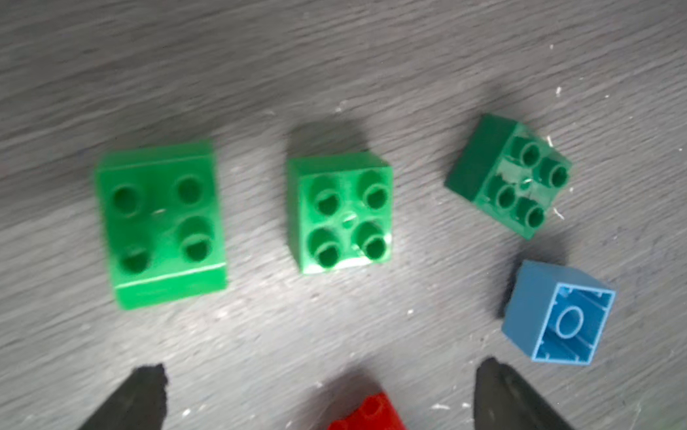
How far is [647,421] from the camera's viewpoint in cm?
27.6

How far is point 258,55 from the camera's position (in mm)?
133

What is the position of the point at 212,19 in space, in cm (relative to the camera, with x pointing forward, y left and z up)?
(12.4, 4.0, 5.6)

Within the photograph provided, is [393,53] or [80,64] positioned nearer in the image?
[80,64]

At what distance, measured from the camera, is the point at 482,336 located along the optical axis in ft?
0.684

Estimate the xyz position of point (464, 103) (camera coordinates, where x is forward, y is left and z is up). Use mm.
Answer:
(166, -46, 40)

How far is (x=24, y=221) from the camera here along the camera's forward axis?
125 mm

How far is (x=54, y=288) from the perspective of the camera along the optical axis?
13.5cm

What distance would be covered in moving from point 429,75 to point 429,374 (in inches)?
4.72

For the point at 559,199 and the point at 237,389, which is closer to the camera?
the point at 237,389

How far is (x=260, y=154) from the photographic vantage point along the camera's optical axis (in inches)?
5.68

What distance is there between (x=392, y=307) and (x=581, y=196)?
0.318ft

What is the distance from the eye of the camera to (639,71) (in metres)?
0.192

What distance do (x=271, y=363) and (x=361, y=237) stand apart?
0.063 meters

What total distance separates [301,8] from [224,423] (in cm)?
14.3

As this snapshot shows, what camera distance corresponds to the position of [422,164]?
0.553 ft

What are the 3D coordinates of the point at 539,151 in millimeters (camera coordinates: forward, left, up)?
(157, -68, 22)

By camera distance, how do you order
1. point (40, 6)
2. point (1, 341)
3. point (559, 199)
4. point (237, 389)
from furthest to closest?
point (559, 199)
point (237, 389)
point (1, 341)
point (40, 6)

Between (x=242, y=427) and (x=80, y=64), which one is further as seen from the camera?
(x=242, y=427)

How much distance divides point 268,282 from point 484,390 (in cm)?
8.7

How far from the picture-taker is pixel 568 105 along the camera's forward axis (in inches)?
7.25

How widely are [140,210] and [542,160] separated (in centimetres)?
13.6

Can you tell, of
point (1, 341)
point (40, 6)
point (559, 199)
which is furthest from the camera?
point (559, 199)
